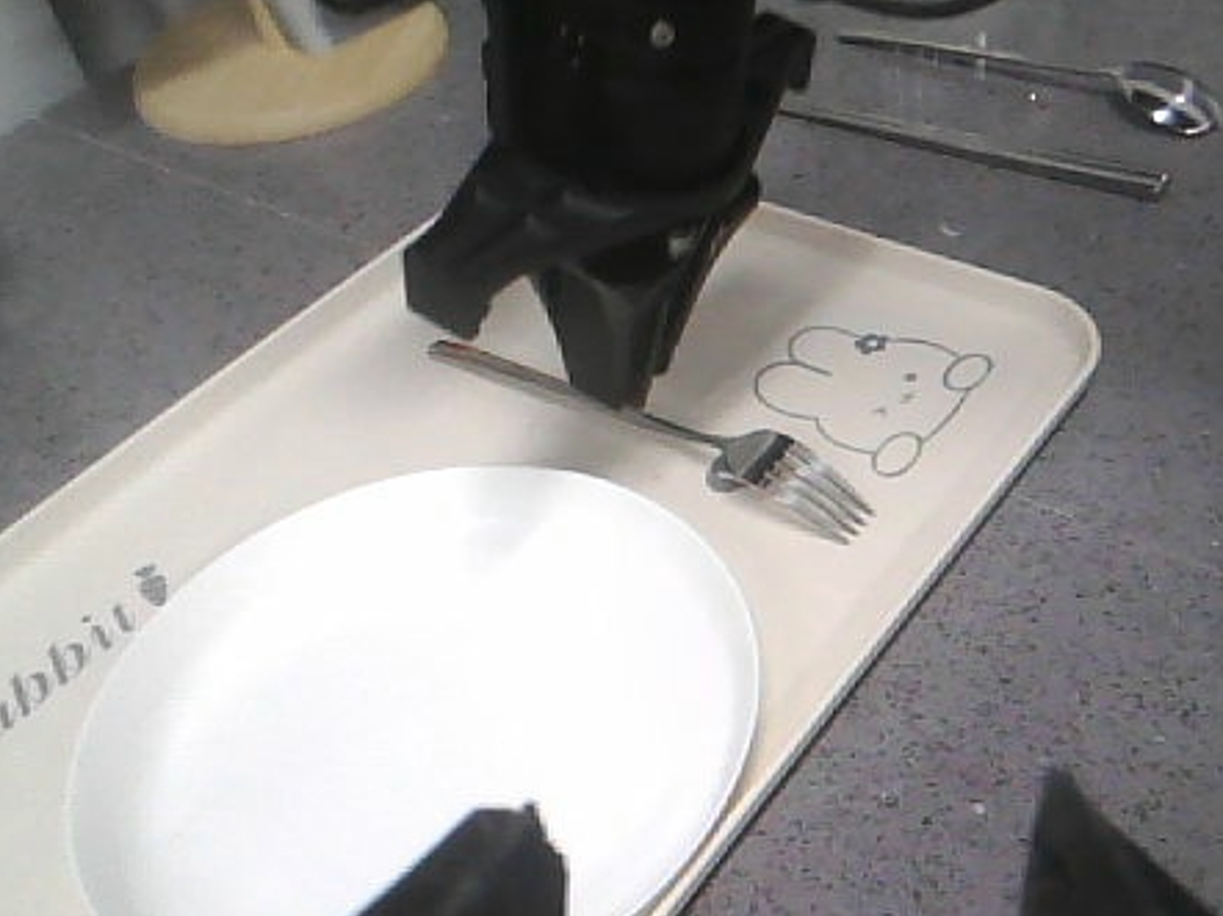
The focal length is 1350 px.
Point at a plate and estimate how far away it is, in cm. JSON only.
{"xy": [430, 648], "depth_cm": 39.9}
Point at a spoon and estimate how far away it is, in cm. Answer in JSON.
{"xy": [1155, 89], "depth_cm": 57.2}
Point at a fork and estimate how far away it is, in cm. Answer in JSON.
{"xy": [767, 463], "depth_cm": 44.0}
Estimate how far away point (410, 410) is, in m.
0.478
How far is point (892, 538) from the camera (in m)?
0.418
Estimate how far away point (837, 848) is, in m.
0.350
